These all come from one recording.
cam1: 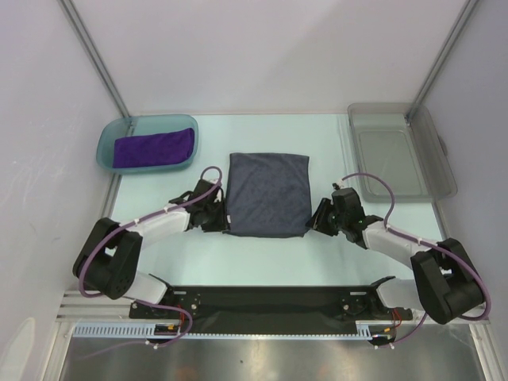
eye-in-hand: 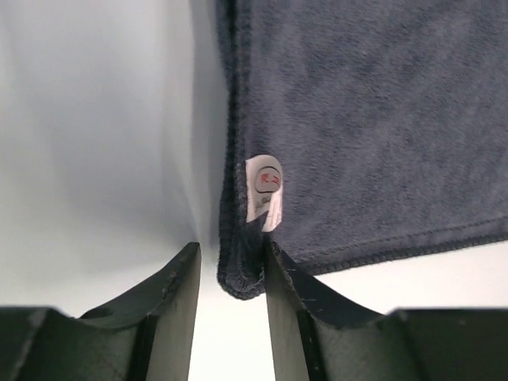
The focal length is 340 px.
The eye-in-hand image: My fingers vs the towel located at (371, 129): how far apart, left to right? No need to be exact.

Measured sideways from the fingers, the position of the towel located at (371, 129) is 6 centimeters to the right.

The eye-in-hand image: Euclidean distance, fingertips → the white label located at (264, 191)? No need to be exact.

The gap from the gripper tips to the white label located at (264, 191) is around 3 centimeters.

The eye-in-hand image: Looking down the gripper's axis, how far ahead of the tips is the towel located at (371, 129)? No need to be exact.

Depth-wise, along the approach, the towel located at (371, 129) lies in front of the fingers by 4 centimeters.

